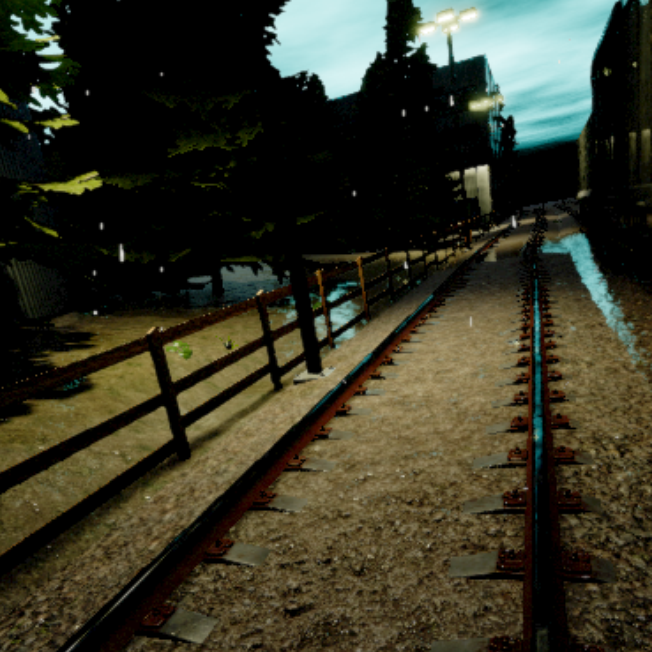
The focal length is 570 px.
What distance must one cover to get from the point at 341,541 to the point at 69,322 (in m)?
11.1

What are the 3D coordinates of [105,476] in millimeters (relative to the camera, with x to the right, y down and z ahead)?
(-2171, 1479, 5280)

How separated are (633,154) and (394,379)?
715 cm

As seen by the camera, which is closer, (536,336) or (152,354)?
(152,354)

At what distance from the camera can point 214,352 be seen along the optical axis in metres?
10.0

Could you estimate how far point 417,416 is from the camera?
558 centimetres

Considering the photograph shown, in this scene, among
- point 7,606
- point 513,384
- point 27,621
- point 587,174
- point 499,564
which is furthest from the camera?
point 587,174

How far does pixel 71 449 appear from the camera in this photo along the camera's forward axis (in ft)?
14.7

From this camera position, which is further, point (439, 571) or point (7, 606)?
point (7, 606)

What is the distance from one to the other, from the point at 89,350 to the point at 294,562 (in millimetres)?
7152

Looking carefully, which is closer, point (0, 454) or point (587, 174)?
point (0, 454)

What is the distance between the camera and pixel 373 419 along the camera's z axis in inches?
224

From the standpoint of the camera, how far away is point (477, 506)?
3550mm

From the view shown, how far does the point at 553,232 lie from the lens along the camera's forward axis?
102 ft

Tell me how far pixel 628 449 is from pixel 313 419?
2723 mm

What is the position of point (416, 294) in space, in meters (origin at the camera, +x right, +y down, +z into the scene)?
(2.40, -0.74, 15.76)

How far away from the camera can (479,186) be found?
53218mm

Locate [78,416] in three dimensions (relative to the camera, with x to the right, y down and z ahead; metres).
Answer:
(-2.95, 1.09, 6.51)

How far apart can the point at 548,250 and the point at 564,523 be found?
19168 mm

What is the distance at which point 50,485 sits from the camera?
4.92 m

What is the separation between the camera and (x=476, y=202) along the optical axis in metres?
53.7

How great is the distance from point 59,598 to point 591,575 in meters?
3.15

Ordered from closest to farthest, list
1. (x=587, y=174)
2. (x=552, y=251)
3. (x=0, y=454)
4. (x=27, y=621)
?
(x=27, y=621)
(x=0, y=454)
(x=552, y=251)
(x=587, y=174)
